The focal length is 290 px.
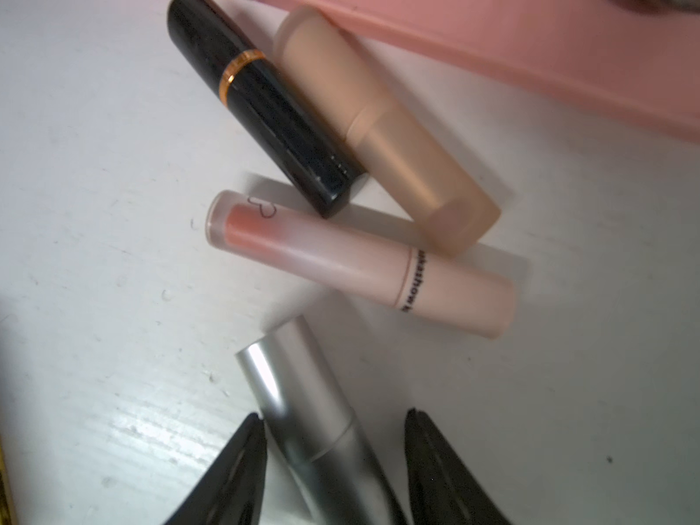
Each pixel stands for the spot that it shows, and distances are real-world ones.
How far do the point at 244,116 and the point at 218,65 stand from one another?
16 millimetres

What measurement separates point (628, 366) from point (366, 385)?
8.5cm

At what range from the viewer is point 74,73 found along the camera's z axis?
0.10m

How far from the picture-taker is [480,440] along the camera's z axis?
0.327ft

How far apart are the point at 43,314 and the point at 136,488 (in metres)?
0.07

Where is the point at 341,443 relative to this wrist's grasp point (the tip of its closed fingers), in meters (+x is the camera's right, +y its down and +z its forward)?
(0.002, -0.003, -0.013)

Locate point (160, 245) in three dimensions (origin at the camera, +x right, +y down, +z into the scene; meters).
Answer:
(-0.067, -0.006, 0.100)

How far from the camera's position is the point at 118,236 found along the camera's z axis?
0.10m

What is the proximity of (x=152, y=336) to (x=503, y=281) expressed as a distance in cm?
11.5

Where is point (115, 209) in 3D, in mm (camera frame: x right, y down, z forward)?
(-84, -18, 100)

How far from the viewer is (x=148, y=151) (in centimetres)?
10.2

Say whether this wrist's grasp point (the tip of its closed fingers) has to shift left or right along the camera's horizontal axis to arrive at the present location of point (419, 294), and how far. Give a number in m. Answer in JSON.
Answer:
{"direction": "right", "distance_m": 0.024}

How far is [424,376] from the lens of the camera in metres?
0.10

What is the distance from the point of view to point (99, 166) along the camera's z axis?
0.10 metres

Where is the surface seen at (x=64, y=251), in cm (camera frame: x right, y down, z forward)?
(-10.3, -0.4, 10.0)

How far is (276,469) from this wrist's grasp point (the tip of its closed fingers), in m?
0.03

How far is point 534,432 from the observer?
10.0cm

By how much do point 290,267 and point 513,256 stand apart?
0.07 meters

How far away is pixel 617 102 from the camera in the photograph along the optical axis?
9.8 cm

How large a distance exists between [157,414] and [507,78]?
0.16 m

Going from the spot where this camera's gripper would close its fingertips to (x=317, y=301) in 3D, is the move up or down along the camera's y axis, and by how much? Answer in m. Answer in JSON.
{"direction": "up", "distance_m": 0.037}

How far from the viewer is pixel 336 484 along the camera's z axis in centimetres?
8.1
